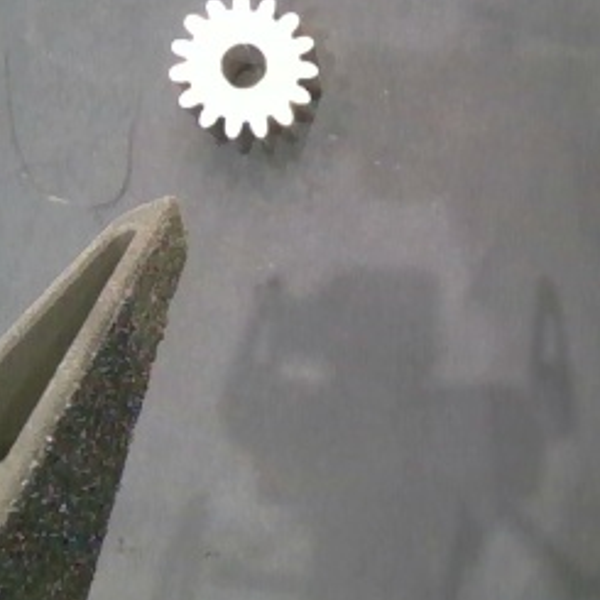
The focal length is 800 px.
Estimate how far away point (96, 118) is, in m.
0.296
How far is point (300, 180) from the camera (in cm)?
30.1
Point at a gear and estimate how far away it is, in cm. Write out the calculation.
Position in the image: (246, 69)
Edges: (172, 66), (317, 66)
Apparent span = 317 - 172 = 145 px
Actual span: about 4.9 cm
Distance from the camera = focal length * actual span / apparent span = 800 * 4.9 / 145 = 27.0 cm
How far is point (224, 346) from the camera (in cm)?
29.9
